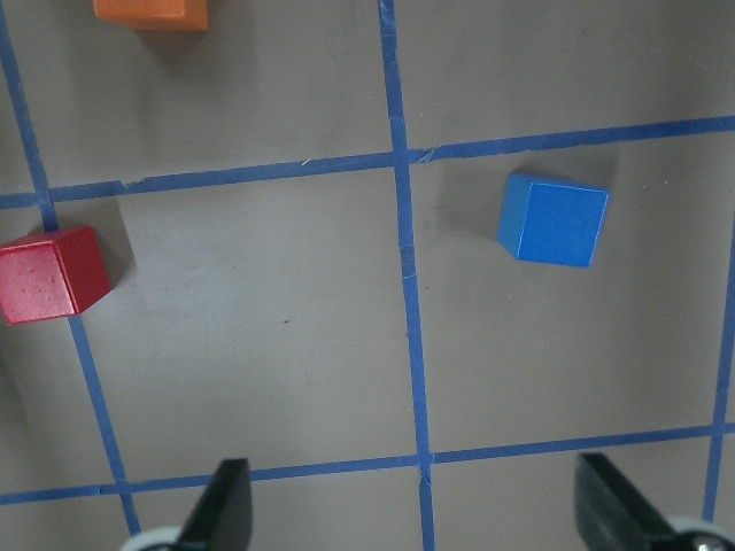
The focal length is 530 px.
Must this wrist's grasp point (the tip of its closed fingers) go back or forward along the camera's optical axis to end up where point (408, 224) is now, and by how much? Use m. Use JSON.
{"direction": "forward", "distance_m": 0.213}

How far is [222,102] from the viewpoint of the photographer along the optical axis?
1.138ft

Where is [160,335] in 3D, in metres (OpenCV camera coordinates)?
(-0.159, 0.047, 0.394)

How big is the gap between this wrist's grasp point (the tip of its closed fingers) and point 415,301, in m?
0.234

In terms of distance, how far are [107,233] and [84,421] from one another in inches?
6.12

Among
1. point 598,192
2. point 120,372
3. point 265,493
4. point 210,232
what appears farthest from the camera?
point 265,493

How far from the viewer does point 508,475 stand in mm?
435

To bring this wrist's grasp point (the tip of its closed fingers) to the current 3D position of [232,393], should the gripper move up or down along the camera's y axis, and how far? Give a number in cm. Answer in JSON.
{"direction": "down", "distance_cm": 3.3}

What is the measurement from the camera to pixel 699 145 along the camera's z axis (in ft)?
1.182

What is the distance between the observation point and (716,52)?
0.343 meters

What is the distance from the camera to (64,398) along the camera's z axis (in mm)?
407

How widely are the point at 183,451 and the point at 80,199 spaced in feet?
0.683

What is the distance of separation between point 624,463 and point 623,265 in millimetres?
170

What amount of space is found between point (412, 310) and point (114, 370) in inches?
9.06

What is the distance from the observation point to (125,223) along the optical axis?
1.211ft

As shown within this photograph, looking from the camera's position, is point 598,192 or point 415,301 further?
point 415,301

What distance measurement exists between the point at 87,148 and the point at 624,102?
35.8 cm

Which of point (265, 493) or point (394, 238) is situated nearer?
point (394, 238)

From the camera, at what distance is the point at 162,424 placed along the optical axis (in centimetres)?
41.5

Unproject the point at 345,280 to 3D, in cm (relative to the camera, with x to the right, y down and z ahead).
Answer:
(-2.1, 0.6, 38.4)

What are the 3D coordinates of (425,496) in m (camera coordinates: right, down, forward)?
(0.042, 0.186, 0.439)

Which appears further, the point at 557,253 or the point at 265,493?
the point at 265,493

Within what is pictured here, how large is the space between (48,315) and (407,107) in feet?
0.872

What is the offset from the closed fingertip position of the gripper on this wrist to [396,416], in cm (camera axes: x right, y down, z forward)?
(0.7, 5.3, 25.7)

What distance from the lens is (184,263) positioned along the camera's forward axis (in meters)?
0.378

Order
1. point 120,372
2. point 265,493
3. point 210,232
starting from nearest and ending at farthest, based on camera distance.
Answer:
1. point 210,232
2. point 120,372
3. point 265,493

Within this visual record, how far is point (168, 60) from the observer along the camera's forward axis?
339 millimetres
